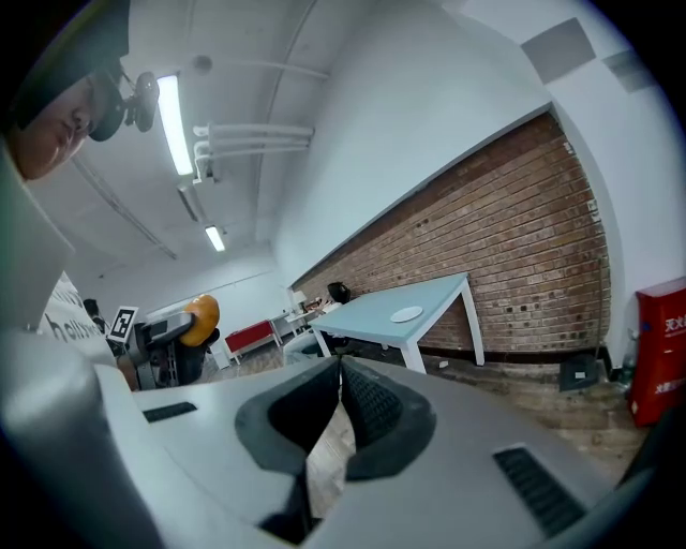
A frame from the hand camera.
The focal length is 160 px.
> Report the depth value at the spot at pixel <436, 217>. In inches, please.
40.3 inches
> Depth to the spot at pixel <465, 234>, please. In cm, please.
89.8 centimetres
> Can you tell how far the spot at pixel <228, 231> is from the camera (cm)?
345.0 centimetres
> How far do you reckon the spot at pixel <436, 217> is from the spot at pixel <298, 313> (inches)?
89.0 inches
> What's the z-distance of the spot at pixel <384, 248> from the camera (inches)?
60.1 inches
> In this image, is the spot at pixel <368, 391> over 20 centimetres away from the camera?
nope
